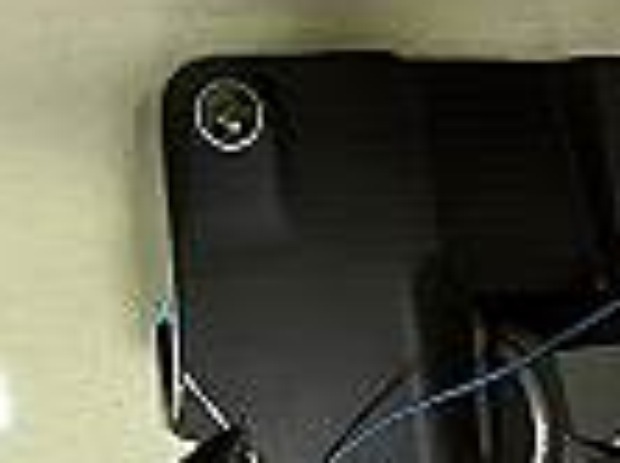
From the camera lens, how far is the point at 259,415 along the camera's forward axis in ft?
1.267

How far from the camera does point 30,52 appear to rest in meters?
0.649

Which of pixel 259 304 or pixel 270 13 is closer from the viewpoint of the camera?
pixel 259 304

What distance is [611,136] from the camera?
0.499m

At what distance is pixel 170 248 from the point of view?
39.4 centimetres

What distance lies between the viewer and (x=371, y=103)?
0.439 m

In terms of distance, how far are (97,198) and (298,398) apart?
0.410 metres

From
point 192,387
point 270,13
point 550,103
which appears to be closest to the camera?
point 192,387

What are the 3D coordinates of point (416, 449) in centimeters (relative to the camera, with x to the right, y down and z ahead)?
(8.4, 17.2, 39.6)

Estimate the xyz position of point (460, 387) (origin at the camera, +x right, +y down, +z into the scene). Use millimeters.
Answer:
(116, 121, 388)

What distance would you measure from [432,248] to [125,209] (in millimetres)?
417

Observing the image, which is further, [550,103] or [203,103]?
[550,103]

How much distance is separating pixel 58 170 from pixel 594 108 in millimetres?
620

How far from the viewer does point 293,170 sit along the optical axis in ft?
1.374

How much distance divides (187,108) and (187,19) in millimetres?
354

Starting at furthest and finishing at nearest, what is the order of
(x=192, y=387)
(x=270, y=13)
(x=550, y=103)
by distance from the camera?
(x=270, y=13) → (x=550, y=103) → (x=192, y=387)

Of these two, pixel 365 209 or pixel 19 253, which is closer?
pixel 365 209

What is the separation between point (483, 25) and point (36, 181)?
694 millimetres

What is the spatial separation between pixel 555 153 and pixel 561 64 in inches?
3.91

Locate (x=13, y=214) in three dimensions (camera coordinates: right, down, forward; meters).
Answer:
(-0.364, -0.021, 0.635)

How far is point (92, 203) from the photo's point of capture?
0.654 m

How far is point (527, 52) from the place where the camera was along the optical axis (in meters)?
0.827

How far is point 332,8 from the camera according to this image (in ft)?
2.438
